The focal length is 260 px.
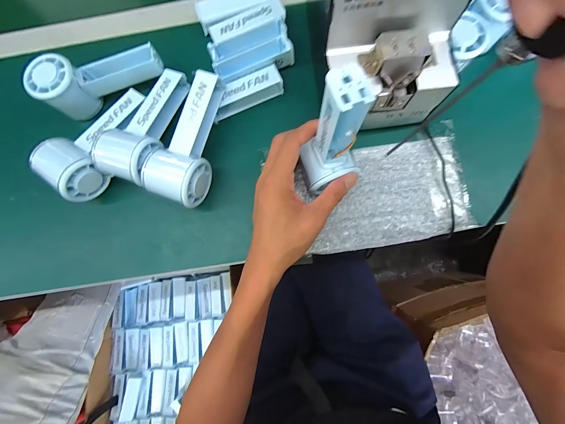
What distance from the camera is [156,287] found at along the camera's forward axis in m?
0.69

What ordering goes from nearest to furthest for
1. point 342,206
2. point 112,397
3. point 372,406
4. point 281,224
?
1. point 281,224
2. point 342,206
3. point 372,406
4. point 112,397

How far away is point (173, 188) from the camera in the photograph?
275 mm

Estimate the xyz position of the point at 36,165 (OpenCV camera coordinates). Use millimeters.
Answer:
(-275, -52, 287)

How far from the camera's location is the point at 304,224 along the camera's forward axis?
24.8 centimetres

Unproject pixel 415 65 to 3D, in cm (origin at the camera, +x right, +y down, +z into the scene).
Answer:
(12.6, -13.8, 24.1)

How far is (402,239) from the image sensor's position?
0.30 meters

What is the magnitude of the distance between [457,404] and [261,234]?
613mm

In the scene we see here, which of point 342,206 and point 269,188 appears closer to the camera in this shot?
point 269,188

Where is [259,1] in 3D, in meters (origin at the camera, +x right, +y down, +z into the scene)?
(-0.030, -0.283, 0.345)

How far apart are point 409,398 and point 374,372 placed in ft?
0.17

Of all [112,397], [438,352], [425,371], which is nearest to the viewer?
[425,371]

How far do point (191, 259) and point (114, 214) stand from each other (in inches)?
4.96

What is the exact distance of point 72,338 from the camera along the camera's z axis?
52.0 cm

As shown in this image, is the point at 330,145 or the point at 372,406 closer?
the point at 330,145

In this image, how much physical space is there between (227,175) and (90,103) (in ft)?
0.69

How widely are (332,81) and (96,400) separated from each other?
0.84m

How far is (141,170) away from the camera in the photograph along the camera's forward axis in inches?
11.11

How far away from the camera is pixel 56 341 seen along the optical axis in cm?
51.0

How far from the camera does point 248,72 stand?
0.33m

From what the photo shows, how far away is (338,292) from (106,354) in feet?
2.10

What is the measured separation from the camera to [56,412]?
0.49 metres
